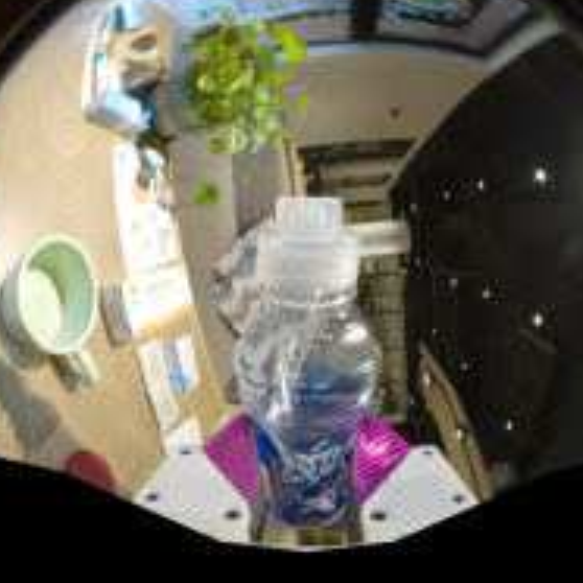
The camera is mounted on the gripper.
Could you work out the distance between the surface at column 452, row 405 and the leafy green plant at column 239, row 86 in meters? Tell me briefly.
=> The distance is about 4.9 meters.
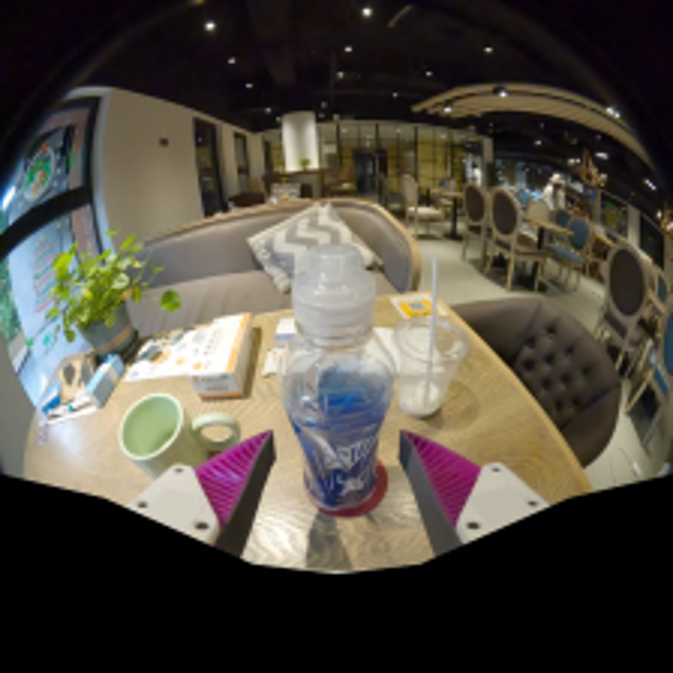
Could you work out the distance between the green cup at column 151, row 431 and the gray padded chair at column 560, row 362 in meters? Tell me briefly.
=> The distance is about 0.9 meters.
